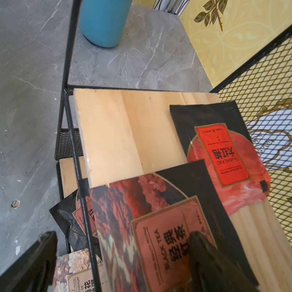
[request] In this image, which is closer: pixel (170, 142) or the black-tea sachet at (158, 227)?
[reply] the black-tea sachet at (158, 227)
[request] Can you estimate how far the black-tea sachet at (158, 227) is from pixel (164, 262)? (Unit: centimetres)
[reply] 1.6 cm
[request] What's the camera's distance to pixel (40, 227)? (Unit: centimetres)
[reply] 19.5 cm
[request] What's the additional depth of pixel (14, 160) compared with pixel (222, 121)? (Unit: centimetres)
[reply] 4.1 cm
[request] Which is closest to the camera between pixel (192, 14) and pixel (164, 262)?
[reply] pixel (164, 262)
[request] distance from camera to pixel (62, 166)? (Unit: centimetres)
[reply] 22.3 cm
